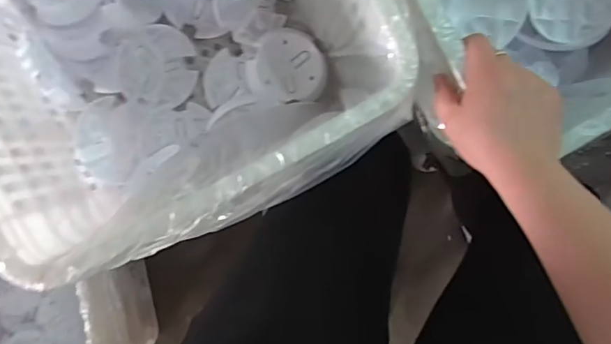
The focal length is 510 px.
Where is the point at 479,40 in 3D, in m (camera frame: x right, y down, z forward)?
(0.139, -0.106, 0.406)

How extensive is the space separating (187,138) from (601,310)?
1.610 feet

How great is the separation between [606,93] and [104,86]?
561mm

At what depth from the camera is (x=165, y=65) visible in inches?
25.33

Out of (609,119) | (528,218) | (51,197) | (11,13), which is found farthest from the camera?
(11,13)

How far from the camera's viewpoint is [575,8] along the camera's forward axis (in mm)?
500

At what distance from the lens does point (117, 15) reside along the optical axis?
58.9 cm

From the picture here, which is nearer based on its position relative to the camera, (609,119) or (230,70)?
(609,119)

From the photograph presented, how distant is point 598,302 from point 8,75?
0.56 m

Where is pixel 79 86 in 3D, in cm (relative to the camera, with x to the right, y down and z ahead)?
(-28.4, -10.7, 63.3)

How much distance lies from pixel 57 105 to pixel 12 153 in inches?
5.38

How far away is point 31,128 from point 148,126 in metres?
0.15

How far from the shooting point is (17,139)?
1.616ft

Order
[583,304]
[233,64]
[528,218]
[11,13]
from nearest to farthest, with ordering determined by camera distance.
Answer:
[583,304]
[528,218]
[11,13]
[233,64]

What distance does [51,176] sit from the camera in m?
0.51

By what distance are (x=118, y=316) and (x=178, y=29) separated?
0.43 metres

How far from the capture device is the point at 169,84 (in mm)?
659

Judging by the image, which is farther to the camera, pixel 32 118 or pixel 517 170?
pixel 32 118

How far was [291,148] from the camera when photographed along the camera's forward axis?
394 mm

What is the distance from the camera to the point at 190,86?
667 millimetres

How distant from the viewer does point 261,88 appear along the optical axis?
643 millimetres

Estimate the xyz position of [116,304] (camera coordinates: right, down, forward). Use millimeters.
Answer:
(-281, 196, 760)

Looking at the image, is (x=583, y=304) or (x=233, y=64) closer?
(x=583, y=304)
